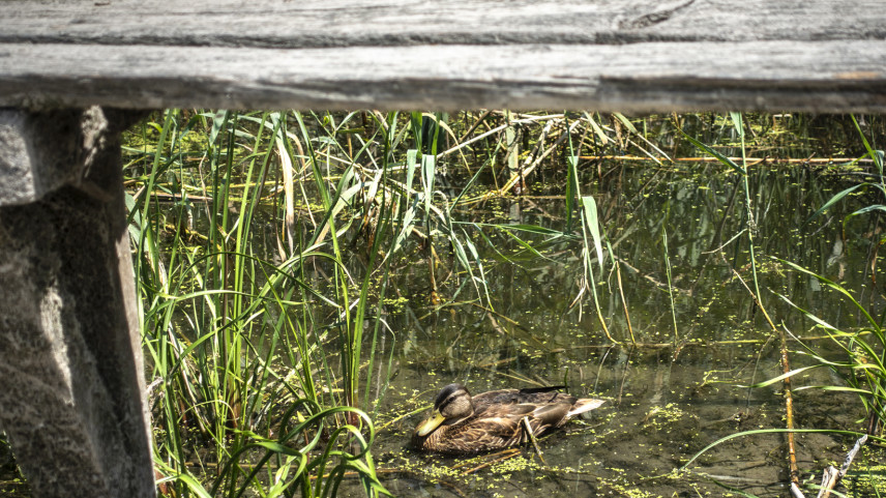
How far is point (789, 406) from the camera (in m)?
3.538
